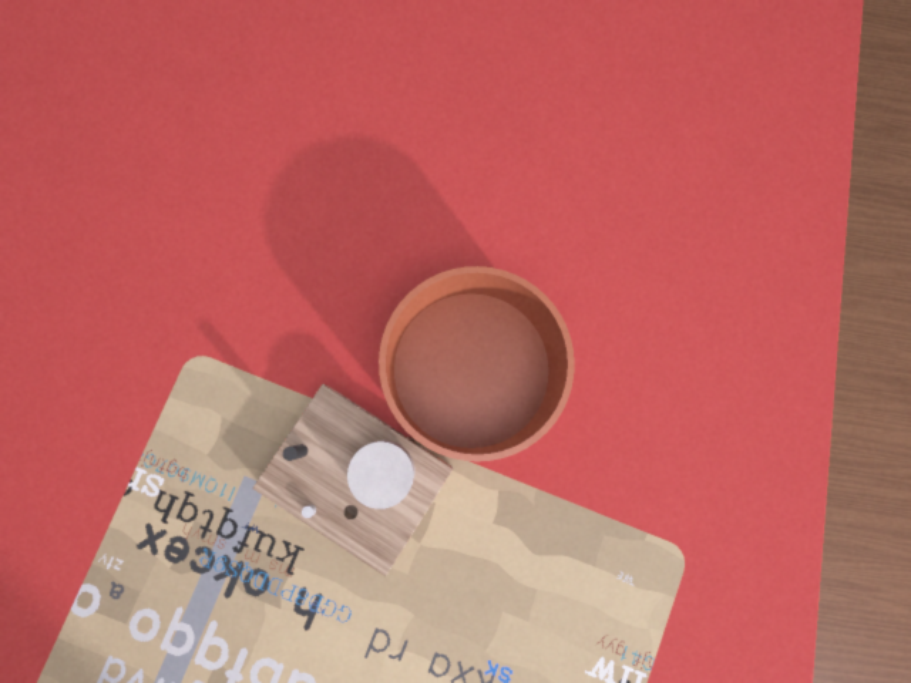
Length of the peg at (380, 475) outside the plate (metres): 0.027
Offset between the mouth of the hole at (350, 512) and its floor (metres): 0.018
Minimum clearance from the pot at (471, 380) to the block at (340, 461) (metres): 0.005
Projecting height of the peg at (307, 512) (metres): 0.010
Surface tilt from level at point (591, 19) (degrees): 0
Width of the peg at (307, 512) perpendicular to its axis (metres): 0.008
